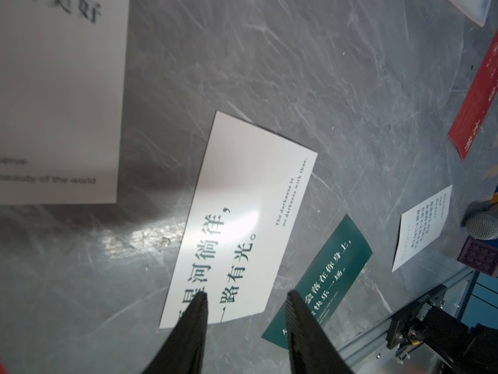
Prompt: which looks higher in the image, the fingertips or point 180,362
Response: the fingertips

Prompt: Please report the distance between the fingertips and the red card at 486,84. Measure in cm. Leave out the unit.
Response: 43.0

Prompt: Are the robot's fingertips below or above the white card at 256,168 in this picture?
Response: below

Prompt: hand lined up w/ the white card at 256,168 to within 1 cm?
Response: no

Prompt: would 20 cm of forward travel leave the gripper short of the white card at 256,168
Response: no

